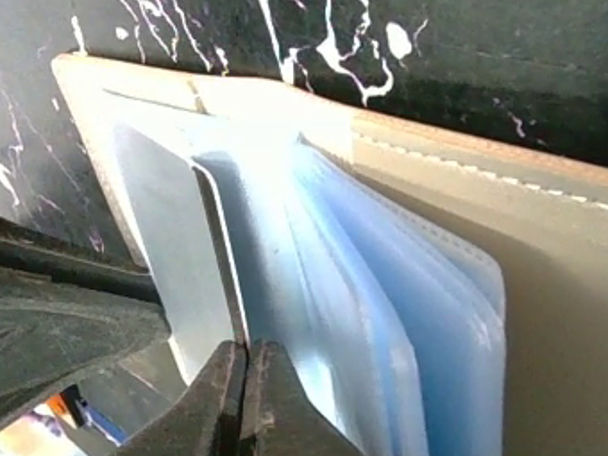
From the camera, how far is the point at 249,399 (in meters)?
0.11

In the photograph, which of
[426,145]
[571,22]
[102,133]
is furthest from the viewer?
[102,133]

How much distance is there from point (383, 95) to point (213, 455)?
0.188 ft

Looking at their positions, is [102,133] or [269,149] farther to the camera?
[102,133]

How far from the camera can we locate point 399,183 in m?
0.12

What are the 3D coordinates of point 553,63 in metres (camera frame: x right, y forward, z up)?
(0.029, 0.092, 0.019)

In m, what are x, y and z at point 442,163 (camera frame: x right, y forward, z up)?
(0.019, 0.109, 0.009)

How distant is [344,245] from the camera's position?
0.12 meters

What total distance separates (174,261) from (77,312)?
0.03 m

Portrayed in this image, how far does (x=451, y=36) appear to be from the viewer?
0.329 feet

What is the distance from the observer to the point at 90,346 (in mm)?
189

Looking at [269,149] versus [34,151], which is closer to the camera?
[269,149]

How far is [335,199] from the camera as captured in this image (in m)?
0.12

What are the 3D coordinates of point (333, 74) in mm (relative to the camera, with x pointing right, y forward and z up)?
(4, 120, 23)

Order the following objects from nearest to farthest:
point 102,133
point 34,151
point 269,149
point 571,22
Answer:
point 571,22, point 269,149, point 102,133, point 34,151

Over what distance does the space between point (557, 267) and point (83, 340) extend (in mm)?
123

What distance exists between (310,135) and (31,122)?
0.12 meters

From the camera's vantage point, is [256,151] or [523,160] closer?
[523,160]

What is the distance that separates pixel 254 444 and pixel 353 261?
42 mm

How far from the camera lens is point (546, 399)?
0.390ft

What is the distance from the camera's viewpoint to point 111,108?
0.17 metres

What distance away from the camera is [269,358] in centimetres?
12.9

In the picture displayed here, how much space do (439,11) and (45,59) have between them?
12.1 centimetres
